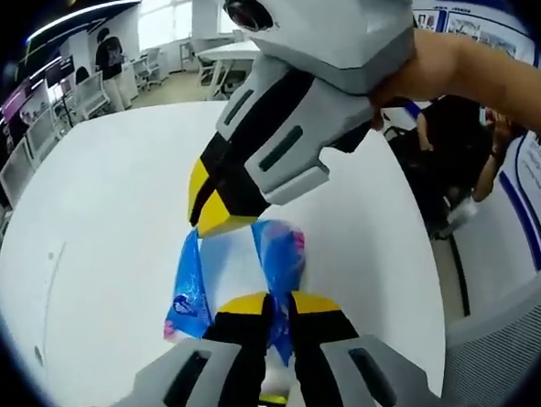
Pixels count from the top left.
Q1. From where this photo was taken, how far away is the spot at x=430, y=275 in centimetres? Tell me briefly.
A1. It's 17.3 centimeters away.

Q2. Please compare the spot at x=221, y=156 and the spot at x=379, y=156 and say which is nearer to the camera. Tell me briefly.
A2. The spot at x=221, y=156 is nearer the lens.

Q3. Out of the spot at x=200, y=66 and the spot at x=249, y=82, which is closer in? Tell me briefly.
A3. The spot at x=249, y=82 is closest.

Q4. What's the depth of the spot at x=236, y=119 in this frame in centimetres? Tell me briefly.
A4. Approximately 10.3 centimeters.

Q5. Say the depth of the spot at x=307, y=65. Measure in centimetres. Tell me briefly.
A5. About 6.3 centimeters.

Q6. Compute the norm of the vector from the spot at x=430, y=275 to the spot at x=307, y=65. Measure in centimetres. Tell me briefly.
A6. approx 26.7 centimeters

